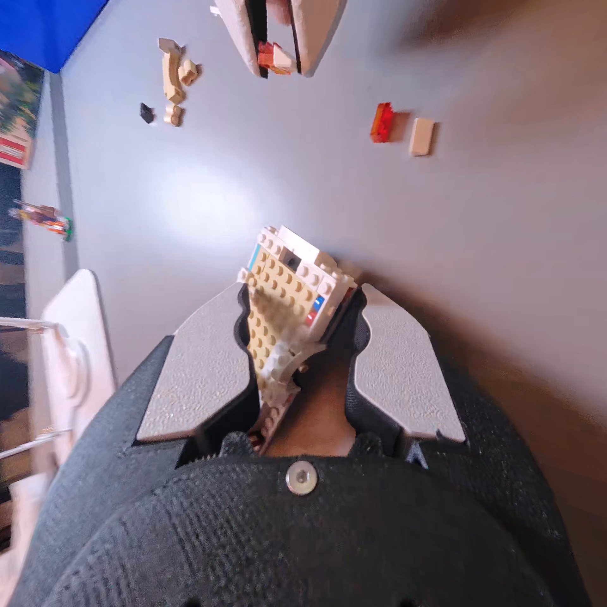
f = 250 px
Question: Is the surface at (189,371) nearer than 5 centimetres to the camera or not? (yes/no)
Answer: No

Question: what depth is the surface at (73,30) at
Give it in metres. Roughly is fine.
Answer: 0.32 metres

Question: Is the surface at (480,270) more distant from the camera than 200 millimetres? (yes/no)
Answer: No

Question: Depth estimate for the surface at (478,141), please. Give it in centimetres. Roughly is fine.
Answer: 12 centimetres

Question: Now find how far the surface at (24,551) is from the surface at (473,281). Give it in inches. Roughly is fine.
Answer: 19 inches

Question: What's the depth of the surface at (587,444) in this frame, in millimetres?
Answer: 101 millimetres

